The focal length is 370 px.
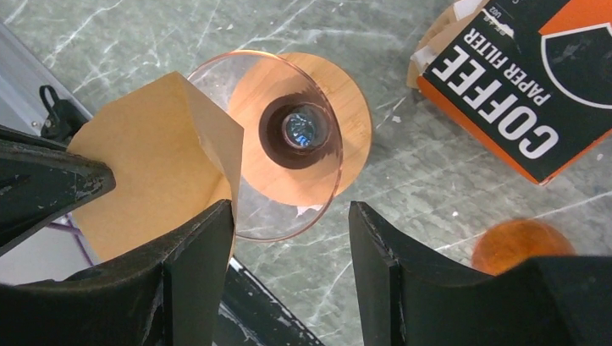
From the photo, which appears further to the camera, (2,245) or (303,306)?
(303,306)

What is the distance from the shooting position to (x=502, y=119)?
290mm

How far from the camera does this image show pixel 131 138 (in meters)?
0.157

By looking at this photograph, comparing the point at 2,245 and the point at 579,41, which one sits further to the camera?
the point at 579,41

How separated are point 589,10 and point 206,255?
306mm

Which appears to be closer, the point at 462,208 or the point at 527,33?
the point at 527,33

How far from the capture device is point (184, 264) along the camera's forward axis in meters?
0.090

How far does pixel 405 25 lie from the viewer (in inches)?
13.56

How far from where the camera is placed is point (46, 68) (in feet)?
1.608

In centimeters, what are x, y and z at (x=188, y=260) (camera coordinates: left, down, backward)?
(3.0, 2.2, -9.3)

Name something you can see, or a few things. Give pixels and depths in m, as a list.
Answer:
- dripper [295, 141]: 0.302 m
- filter [151, 167]: 0.164 m

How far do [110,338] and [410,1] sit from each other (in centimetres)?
36.1

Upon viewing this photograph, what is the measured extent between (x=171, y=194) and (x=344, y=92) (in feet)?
0.497

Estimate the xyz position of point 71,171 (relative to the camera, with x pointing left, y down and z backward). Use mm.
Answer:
(98, -1, -152)

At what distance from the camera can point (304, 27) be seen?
373mm

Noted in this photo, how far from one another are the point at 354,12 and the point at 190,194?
0.891 ft

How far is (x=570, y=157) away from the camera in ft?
0.919

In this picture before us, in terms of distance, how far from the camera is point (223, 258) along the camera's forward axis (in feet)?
0.429
